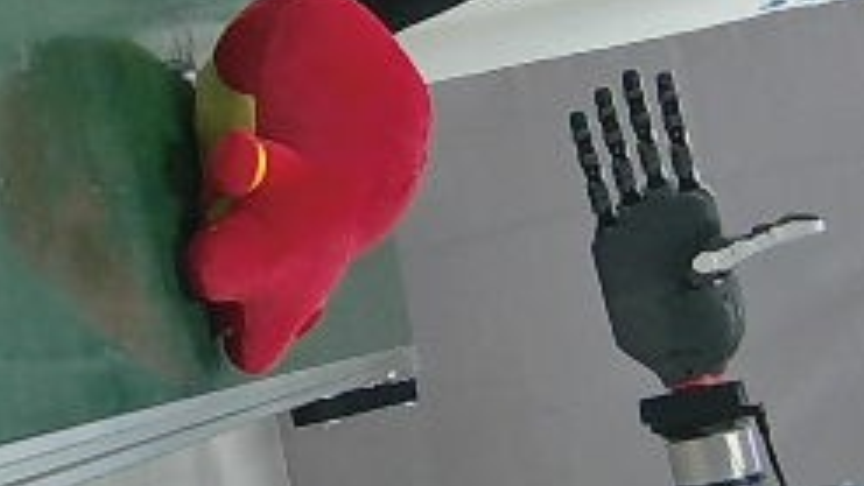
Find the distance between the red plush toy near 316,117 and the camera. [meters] It's 0.773 m away.
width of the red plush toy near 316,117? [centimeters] 11.3 cm
